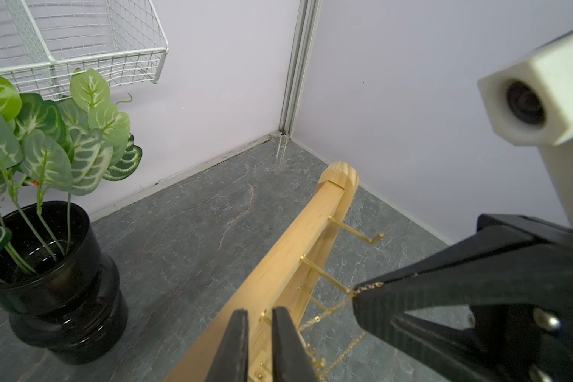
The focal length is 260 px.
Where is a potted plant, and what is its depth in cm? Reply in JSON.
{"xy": [18, 139], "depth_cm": 21.5}
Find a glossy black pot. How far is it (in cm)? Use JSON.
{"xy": [51, 320], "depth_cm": 25.9}
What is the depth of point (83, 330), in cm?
27.3
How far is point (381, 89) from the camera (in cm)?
57.7
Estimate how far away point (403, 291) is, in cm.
11.0
